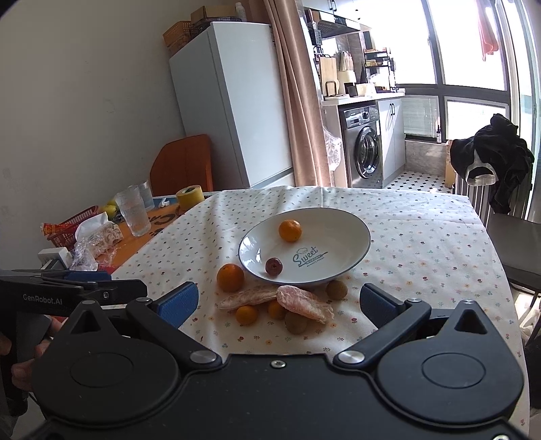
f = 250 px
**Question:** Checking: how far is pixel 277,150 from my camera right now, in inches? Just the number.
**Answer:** 52.6

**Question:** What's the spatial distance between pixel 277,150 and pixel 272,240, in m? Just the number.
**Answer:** 0.980

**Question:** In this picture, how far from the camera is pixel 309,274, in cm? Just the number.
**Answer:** 36.9

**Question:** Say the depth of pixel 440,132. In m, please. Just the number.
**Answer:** 2.210

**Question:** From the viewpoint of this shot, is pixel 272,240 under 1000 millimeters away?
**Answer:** Yes

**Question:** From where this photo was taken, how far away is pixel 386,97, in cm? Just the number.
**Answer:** 202.2

